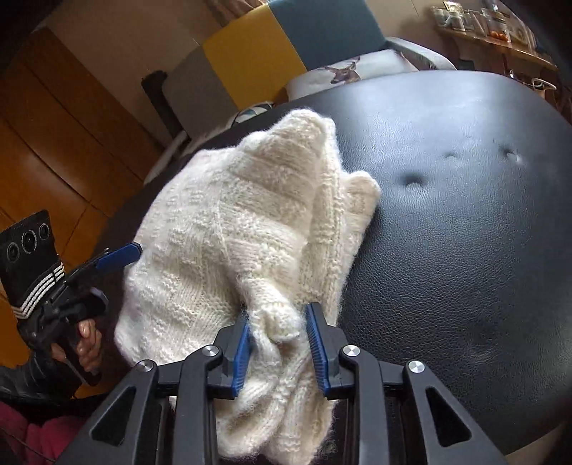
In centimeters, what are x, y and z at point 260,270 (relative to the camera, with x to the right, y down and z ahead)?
(-1.1, 1.2, 11.8)

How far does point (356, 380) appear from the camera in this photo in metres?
0.061

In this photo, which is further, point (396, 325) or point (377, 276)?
point (377, 276)

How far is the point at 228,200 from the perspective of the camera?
0.145 metres

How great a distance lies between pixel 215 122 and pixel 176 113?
28.6 centimetres

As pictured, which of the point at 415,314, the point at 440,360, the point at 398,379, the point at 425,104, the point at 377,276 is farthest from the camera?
the point at 425,104

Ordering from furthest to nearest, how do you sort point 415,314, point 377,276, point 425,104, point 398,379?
point 425,104, point 377,276, point 415,314, point 398,379

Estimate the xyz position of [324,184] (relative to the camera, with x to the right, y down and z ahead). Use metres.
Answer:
(0.028, -0.043, 0.140)

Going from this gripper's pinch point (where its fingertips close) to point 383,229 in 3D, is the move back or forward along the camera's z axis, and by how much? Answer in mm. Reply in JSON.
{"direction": "forward", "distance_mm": 23}

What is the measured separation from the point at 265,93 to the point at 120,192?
1141 mm

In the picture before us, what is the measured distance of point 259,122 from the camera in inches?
16.52

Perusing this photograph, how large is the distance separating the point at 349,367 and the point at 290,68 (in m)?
1.062

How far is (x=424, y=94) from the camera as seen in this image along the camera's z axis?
0.694 feet

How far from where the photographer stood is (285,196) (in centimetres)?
13.9

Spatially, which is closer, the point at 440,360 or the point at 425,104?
the point at 440,360

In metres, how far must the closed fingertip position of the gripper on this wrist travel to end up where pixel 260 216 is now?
0.058

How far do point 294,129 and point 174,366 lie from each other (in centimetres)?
15.4

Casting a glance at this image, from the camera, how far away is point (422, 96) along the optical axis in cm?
21.2

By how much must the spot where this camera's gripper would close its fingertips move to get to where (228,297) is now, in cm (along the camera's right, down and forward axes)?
(-3.4, -0.7, 0.2)

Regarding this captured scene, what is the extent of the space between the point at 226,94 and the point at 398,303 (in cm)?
115.9

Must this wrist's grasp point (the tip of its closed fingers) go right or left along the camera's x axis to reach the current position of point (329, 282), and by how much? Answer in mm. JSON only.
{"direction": "right", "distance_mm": 25}

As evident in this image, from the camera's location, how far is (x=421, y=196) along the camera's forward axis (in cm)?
14.6

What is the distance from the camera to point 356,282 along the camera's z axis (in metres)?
0.144

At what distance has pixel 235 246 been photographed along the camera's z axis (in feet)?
0.416

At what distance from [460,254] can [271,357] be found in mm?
133

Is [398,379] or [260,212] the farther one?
[260,212]

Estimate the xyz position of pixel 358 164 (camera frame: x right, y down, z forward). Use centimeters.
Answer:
(7.8, -8.6, 20.2)
